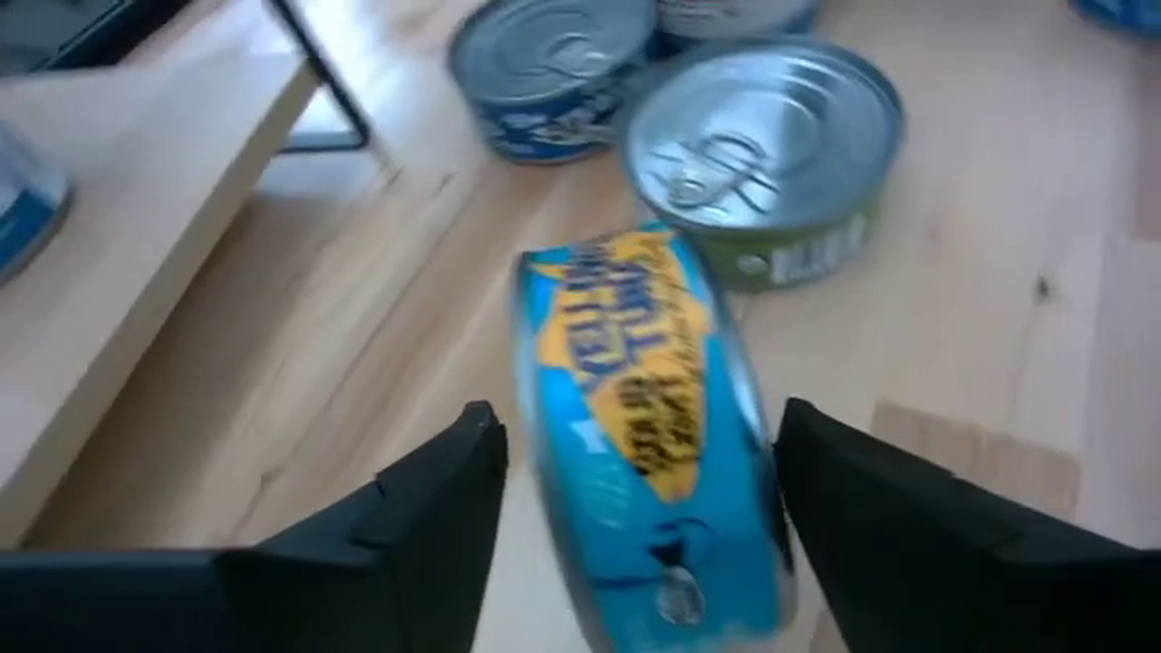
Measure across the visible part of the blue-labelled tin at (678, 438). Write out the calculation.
True size ≈ 3.5 cm
Opposite edges: (538, 473), (762, 418)
Size in pixels = √((762 − 538)² + (473 − 418)²) = 231 px
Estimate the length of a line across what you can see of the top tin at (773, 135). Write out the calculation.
True size ≈ 8.3 cm
Opposite edges: (626, 135), (902, 135)
Size in pixels = 902 − 626 = 276 px
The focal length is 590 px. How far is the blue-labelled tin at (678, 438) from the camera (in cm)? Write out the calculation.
Depth = focal length × true size ÷ size in pixels = 590 × 3.5 ÷ 231 = 8.9 cm
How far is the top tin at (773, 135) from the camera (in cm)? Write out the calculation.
Depth = focal length × true size ÷ size in pixels = 590 × 8.3 ÷ 276 = 17.7 cm
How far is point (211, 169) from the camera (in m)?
0.21
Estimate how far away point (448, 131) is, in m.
0.27
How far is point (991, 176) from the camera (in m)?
0.19
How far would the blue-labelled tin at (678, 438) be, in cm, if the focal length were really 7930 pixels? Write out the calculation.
Depth = focal length × true size ÷ size in pixels = 7930 × 3.5 ÷ 231 = 120.2 cm
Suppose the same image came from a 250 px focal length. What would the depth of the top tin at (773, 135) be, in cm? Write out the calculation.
Depth = focal length × true size ÷ size in pixels = 250 × 8.3 ÷ 276 = 7.5 cm
